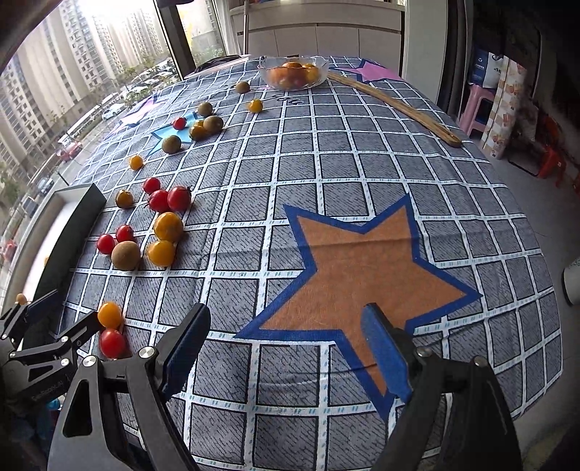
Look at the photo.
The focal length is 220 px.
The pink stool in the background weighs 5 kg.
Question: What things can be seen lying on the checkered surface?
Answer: There are small round fruits or tomatoes, star shapes, a clear bowl, a long wooden stick and a dark-edged tray.

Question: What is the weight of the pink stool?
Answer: 5 kg

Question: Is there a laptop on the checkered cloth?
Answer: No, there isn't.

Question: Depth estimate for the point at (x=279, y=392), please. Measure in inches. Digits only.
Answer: 4.0

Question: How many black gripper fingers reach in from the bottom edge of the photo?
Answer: Two black gripper fingers reach in from the bottom edge.

